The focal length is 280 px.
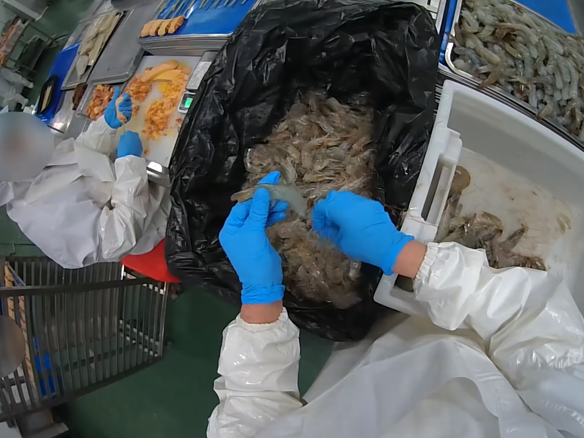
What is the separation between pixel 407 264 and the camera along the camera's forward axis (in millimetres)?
310

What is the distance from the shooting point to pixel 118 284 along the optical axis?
1.07 m

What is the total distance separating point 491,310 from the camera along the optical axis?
0.829 feet

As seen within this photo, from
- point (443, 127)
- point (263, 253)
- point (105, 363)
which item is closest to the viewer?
point (263, 253)

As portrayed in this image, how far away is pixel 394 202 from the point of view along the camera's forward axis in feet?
1.34

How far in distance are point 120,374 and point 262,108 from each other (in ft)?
4.63

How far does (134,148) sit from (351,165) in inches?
23.66

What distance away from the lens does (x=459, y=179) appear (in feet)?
1.78

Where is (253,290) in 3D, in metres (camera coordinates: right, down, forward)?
(-0.045, 0.083, 0.316)

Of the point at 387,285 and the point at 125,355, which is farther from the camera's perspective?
the point at 125,355

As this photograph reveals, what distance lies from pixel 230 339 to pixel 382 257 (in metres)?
0.21

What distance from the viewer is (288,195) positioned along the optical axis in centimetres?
35.0

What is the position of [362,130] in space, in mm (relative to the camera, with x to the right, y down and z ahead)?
(138, -173, 518)

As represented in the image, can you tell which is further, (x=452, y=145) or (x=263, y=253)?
(x=452, y=145)

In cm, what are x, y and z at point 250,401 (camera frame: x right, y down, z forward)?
(-5.3, 23.1, 29.9)

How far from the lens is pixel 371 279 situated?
409 millimetres

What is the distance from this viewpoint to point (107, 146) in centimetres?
76.2

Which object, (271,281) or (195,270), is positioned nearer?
(271,281)

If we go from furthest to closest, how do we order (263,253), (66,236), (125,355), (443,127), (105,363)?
1. (125,355)
2. (105,363)
3. (66,236)
4. (443,127)
5. (263,253)

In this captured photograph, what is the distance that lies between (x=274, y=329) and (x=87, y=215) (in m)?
0.53

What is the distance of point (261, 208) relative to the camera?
32.9 centimetres

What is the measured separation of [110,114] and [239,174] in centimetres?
53.0

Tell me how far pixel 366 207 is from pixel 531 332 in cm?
26.5
